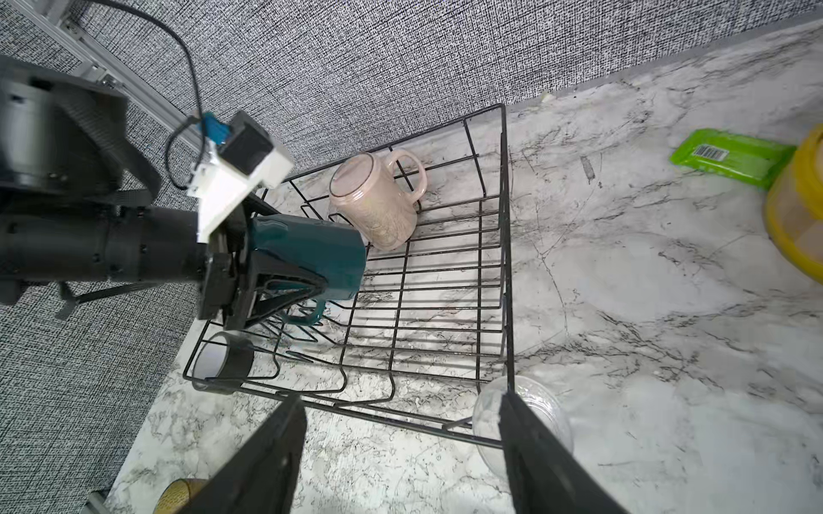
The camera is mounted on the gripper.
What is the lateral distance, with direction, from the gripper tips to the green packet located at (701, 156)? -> From here, 0.326 m to the right.
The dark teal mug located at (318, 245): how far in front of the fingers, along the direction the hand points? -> 0.179 m or so.
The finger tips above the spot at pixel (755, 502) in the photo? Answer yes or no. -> Yes.
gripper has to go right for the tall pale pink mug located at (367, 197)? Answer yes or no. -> no
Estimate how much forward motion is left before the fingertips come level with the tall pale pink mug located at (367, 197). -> 0.297 m or so.
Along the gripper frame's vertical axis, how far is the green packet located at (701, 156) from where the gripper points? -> The TCP, moving up or down in the gripper's own frame to center on the green packet located at (701, 156), needs to go 0.033 m up.
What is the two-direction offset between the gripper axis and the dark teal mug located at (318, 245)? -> Shift 0.079 m to the left and 0.029 m down.
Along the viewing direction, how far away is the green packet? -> Around 0.314 m.
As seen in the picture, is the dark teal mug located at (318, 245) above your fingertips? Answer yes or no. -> Yes.
